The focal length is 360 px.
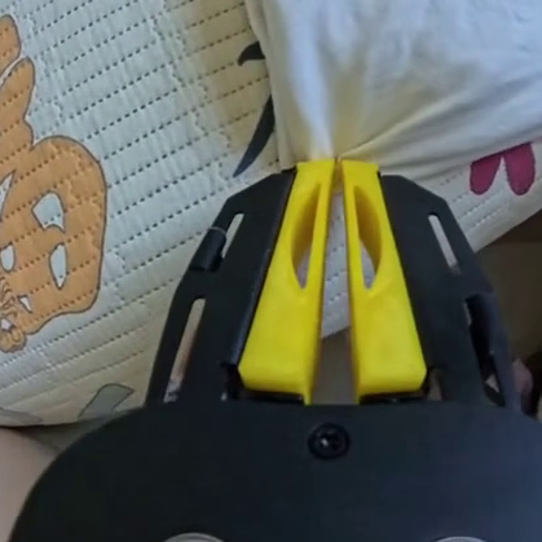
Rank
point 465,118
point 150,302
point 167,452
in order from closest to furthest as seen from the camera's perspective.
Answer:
point 167,452, point 465,118, point 150,302

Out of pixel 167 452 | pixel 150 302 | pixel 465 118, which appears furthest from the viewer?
pixel 150 302

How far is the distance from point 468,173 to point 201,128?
0.183 metres

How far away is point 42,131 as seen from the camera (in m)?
0.201

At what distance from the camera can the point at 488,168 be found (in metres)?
0.222

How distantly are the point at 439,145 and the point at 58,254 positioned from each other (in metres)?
0.250

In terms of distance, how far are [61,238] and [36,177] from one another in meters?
0.041

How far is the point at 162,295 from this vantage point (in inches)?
9.00

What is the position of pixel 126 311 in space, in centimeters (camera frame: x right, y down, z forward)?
(-9.2, 2.9, 23.0)

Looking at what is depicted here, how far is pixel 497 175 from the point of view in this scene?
8.89 inches

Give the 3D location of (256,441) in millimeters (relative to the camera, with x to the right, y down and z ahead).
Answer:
(-3, 28, 58)

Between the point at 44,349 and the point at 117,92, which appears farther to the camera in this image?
the point at 44,349

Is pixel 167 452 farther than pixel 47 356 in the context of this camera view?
No

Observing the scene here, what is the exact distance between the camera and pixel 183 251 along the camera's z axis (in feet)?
0.728

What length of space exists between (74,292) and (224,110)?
0.151 m

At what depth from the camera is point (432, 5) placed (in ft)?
0.501

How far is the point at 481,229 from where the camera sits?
9.55 inches

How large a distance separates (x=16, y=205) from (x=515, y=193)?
360 millimetres

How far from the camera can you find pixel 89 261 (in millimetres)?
221

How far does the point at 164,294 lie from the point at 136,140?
9.5 cm

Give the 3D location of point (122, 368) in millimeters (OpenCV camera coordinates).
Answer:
(-101, 70, 245)

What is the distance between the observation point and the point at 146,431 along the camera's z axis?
6.2 centimetres

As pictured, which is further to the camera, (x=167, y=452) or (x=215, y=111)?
(x=215, y=111)
